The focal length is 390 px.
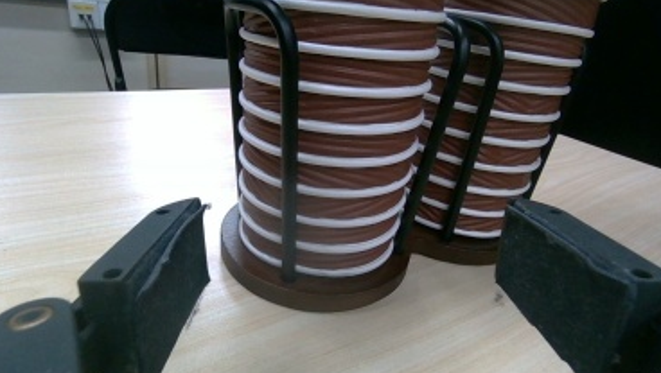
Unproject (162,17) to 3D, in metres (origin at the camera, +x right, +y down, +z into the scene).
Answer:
(-0.410, -0.414, 0.938)

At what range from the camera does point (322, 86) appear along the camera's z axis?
145 millimetres

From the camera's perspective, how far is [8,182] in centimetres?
24.7

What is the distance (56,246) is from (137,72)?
145.5 centimetres

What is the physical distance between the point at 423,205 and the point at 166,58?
4.976 ft

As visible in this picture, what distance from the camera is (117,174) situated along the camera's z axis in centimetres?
27.6

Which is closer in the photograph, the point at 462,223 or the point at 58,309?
the point at 58,309

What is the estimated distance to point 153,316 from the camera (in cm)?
7.0

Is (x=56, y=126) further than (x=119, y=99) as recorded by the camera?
No

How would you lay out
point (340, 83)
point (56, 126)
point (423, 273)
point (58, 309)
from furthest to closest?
point (56, 126)
point (423, 273)
point (340, 83)
point (58, 309)

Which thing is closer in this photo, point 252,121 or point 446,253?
point 252,121

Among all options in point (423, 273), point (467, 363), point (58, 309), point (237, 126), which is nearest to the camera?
point (58, 309)

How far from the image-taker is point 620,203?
13.83 inches

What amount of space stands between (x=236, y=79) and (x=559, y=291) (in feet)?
0.539

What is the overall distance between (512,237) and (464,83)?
130 mm

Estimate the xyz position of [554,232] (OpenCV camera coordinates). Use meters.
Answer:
(0.046, 0.010, 0.083)

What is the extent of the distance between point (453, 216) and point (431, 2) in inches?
4.75

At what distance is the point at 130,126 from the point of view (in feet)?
1.198

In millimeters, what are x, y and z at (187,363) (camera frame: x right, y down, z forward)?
(-56, 70, 148)

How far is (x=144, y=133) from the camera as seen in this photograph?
35.2 cm

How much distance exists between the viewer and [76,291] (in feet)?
0.563

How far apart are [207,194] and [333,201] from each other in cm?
13.3

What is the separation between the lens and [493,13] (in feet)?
0.626
